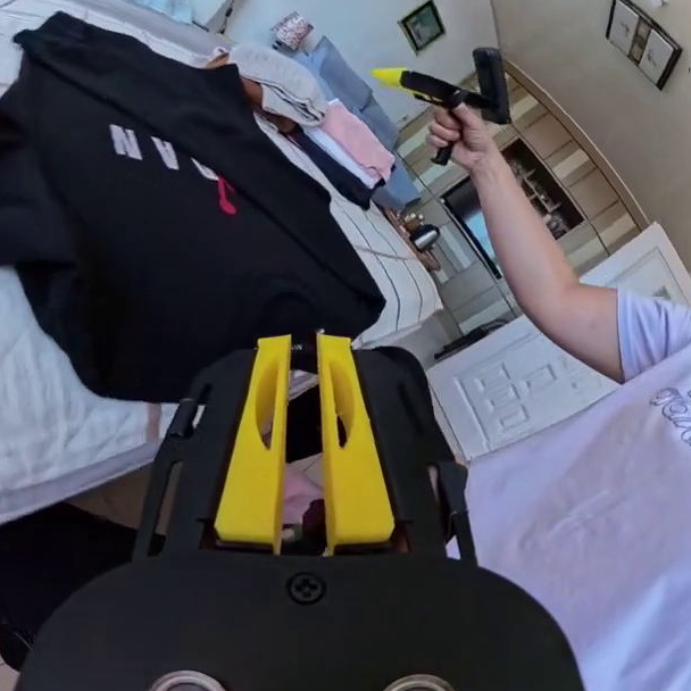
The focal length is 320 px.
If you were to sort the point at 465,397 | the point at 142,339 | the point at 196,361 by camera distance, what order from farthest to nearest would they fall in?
the point at 465,397 > the point at 196,361 > the point at 142,339

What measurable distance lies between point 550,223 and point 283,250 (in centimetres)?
434.9

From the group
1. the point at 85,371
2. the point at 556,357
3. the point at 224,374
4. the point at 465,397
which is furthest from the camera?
the point at 465,397

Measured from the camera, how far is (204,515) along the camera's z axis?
59mm

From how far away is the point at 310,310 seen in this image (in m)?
0.361

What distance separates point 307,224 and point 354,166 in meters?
0.468

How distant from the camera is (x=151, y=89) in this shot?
0.317m

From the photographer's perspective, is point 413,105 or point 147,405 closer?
point 147,405

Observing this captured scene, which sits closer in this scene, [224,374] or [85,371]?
[224,374]

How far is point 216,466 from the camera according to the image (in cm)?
6.9

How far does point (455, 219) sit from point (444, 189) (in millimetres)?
422

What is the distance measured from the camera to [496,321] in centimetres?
370.2

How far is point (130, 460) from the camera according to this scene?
0.196m

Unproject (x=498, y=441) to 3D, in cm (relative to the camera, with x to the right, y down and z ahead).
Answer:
(117.1, 71.0, 224.4)

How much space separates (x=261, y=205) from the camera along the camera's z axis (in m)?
0.380

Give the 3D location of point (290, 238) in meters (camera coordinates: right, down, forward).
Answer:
(-0.069, -0.140, 0.396)

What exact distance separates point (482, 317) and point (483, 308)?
111mm

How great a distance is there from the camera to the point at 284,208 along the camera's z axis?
1.402 ft

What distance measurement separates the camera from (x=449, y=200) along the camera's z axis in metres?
3.767

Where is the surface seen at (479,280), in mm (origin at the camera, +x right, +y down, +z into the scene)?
(1652, -784, 3748)

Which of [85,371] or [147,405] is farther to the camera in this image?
[147,405]

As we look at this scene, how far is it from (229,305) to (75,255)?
0.145 metres

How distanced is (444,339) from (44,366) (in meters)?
3.781
